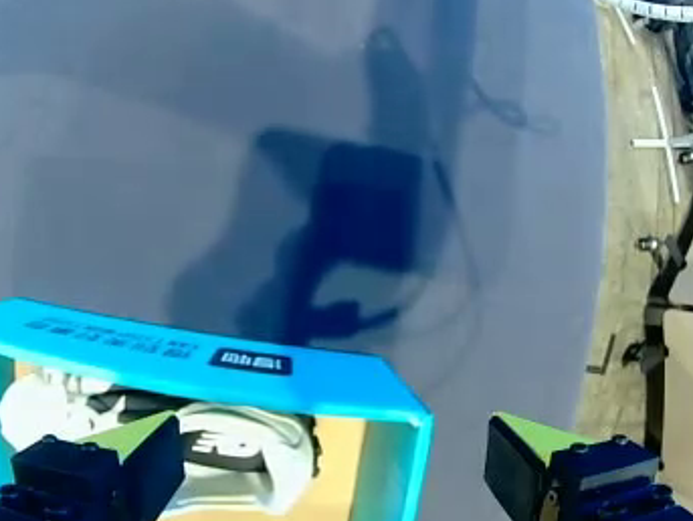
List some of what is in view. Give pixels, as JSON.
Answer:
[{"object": "white sneaker", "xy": [231, 443]}]

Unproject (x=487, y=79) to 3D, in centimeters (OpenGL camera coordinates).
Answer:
(14.3, 18.1, -38.6)

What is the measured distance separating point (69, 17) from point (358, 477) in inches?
21.93

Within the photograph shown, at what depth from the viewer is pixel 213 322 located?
0.35 m

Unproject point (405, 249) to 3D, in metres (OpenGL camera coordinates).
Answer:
(0.052, 0.010, -0.376)

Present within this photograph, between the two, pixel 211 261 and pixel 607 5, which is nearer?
pixel 211 261

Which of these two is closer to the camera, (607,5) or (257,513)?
(257,513)

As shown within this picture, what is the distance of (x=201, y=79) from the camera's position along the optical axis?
351 mm

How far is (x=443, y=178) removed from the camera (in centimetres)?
38.0

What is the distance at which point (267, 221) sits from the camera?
360mm

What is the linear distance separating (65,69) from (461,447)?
1.815 feet

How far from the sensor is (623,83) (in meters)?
1.28

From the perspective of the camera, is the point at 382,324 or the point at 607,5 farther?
the point at 607,5

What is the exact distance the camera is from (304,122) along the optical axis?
1.193ft

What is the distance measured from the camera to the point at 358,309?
0.37m

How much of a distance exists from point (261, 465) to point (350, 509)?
122 millimetres

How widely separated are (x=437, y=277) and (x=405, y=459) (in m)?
0.18

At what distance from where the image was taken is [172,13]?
34.6 cm
